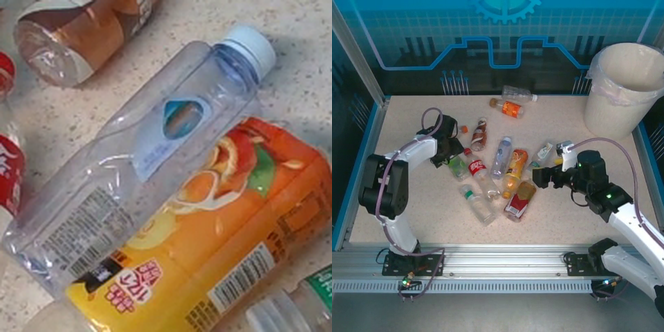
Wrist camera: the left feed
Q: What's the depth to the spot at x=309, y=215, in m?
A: Roughly 0.289 m.
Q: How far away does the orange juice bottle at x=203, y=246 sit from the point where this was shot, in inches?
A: 10.7 in from the camera.
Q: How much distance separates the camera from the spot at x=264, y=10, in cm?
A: It's about 42.9 cm away.
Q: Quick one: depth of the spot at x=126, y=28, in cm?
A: I'd estimate 41.4 cm.
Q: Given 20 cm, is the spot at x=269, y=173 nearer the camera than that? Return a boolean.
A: false
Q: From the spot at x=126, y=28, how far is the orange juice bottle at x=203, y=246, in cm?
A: About 19.2 cm apart.
